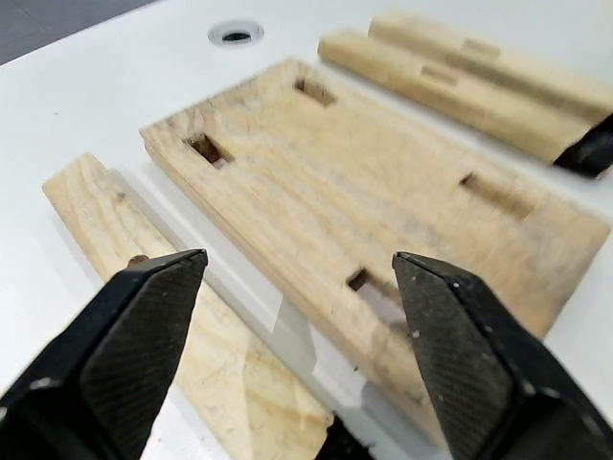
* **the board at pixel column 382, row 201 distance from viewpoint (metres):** 0.175
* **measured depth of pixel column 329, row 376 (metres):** 0.147
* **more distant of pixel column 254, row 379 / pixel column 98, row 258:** pixel column 98, row 258
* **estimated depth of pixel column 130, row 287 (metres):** 0.064
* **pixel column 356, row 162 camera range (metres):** 0.195
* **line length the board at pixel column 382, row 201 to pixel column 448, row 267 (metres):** 0.103
